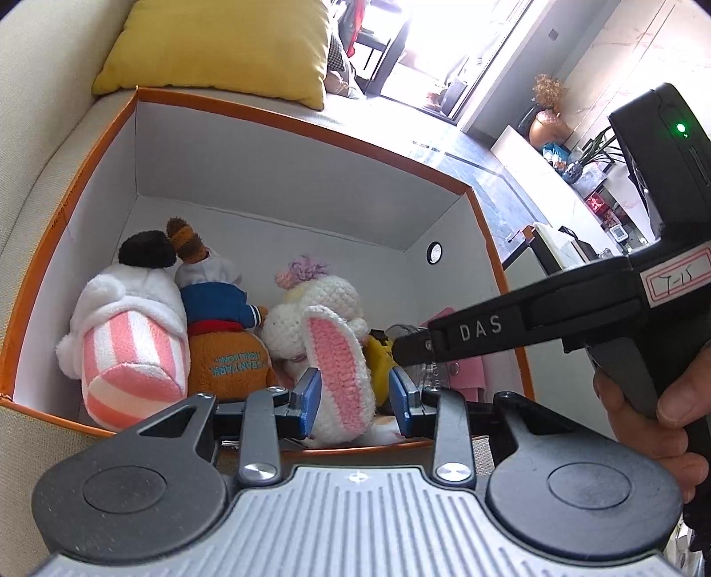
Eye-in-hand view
> Which one is less deep in the scene, the surface at (515, 428) or the surface at (274, 258)?
the surface at (515, 428)
> Which one is less deep in the scene, the surface at (340, 343) or the surface at (462, 156)?
the surface at (340, 343)
> Which one is less deep in the scene, the surface at (513, 110) or the surface at (426, 95)?
the surface at (513, 110)
> distance the surface at (515, 428) and the surface at (340, 343)
127mm
